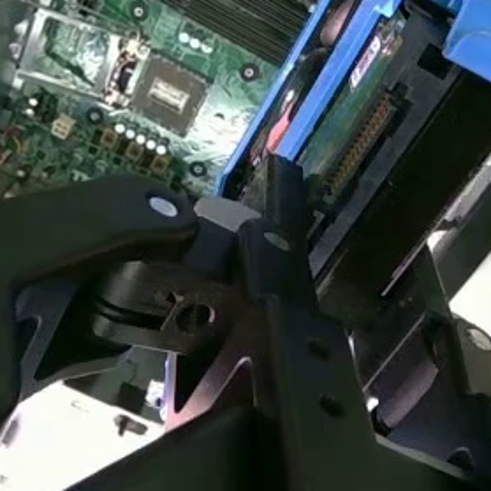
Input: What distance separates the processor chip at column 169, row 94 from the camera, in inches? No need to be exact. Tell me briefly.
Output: The processor chip at column 169, row 94 lies at roughly 17 inches from the camera.
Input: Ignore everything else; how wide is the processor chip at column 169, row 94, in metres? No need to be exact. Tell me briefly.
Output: The real width of the processor chip at column 169, row 94 is roughly 0.04 metres.
